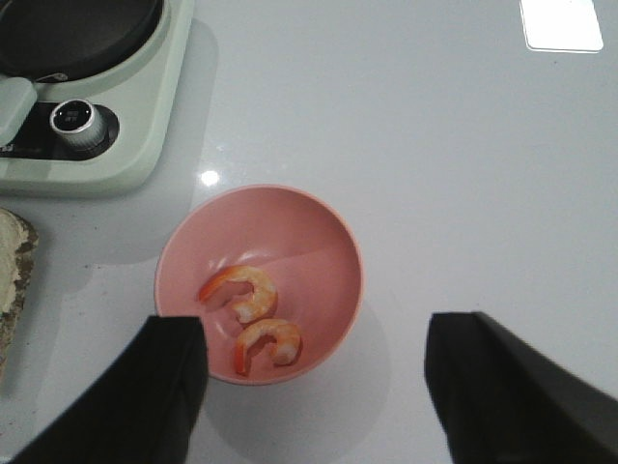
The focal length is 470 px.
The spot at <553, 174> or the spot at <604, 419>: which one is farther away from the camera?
The spot at <553, 174>.

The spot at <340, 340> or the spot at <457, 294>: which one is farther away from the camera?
The spot at <457, 294>.

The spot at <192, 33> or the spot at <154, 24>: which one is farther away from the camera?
The spot at <192, 33>.

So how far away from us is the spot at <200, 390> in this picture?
~103 mm.

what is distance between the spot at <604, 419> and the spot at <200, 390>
~75 mm.

